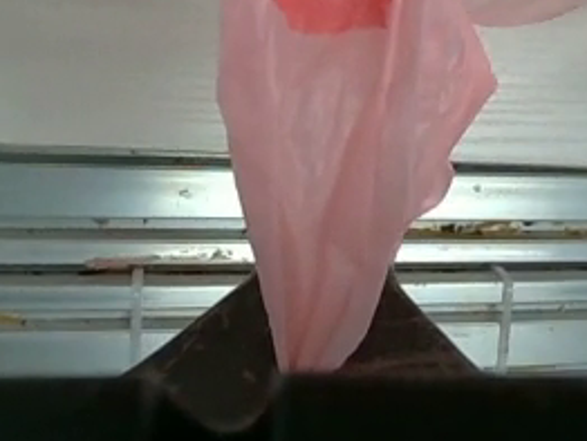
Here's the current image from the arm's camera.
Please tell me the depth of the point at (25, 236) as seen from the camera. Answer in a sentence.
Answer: Relative to the camera, the point at (25, 236) sits at a depth of 332 mm.
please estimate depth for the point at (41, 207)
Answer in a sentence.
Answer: In camera coordinates, the point at (41, 207) has a depth of 330 mm.
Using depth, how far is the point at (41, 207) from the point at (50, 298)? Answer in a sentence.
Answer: Going straight from the point at (41, 207) to the point at (50, 298) covers 36 mm.
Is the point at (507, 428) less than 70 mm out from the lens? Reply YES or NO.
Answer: YES.
